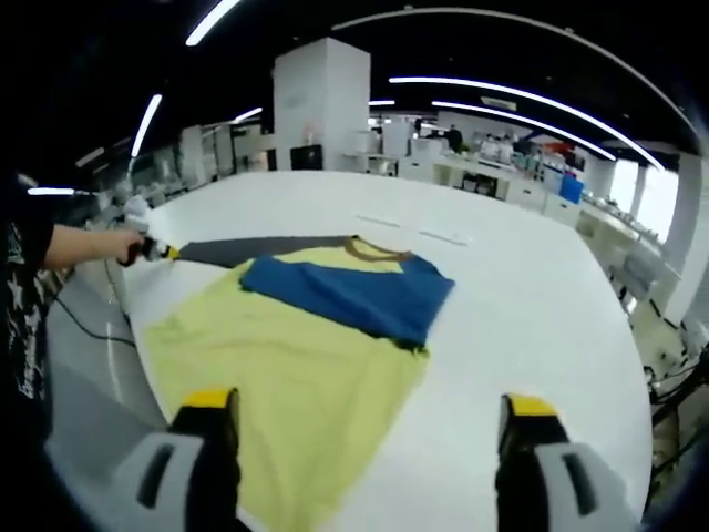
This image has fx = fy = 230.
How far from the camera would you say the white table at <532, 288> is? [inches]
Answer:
12.6
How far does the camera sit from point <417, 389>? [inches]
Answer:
8.0
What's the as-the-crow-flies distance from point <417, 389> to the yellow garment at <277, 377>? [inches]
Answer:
5.5
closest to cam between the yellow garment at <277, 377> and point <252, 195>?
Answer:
yellow garment at <277, 377>
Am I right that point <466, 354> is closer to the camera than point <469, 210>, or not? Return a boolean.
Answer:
True
